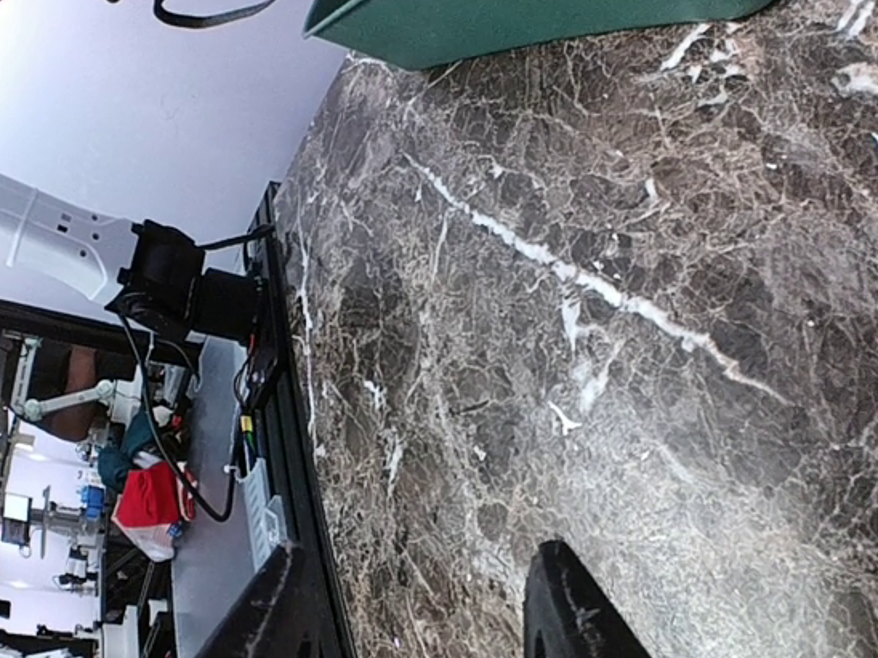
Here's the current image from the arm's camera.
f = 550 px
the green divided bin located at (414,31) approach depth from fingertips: 27 cm.
